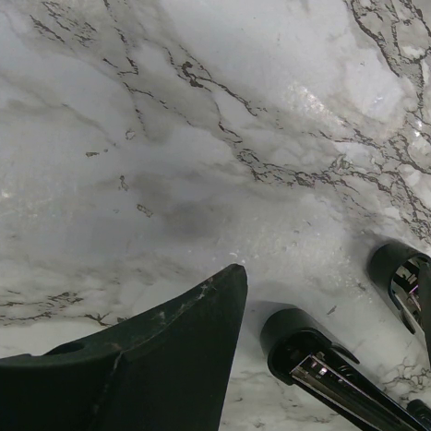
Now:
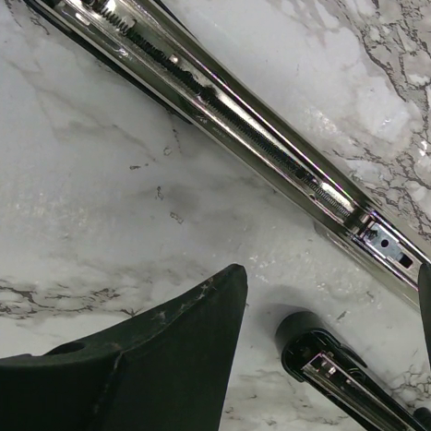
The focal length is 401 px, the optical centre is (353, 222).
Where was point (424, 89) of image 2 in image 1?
[418, 62]
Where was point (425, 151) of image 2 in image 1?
[419, 132]
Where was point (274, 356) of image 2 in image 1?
[260, 356]
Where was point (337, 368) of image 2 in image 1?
[328, 369]
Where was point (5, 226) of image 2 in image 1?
out of view
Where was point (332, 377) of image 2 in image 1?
[323, 377]
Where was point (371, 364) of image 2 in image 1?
[363, 359]
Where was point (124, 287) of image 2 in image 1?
[87, 290]
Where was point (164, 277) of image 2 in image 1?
[134, 277]
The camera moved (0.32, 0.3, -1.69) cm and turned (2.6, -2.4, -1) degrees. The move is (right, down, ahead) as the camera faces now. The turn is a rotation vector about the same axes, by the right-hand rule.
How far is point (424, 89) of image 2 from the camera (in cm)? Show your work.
In image 1: (418, 62)
Lens distortion: small
Without the rotation = (418, 62) rotated by (-2.6, 2.4, 1) degrees = (437, 83)
Parallax in x = 437 - 424 = 13 px
Pixels from centre = 437 - 353 = 84 px
Depth = (focal length * move right - pixels from centre * move ahead) / parallax = (401 * 0.32 - 84 * (-1.69)) / 13 = (128.32 - (-141.96)) / 13 = 270.28 / 13 = 20.8 cm
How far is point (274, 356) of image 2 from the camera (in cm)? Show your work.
In image 1: (260, 356)
Lens distortion: small
Without the rotation = (260, 356) rotated by (-2.6, 2.4, 1) degrees = (274, 374)
Parallax in y = 374 - 356 = 18 px
Pixels from centre = 374 - 222 = 152 px
Depth = (focal length * move down - pixels from centre * move ahead) / parallax = (401 * 0.3 - 152 * (-1.69)) / 18 = (120.3 - (-256.88)) / 18 = 377.18 / 18 = 21.0 cm
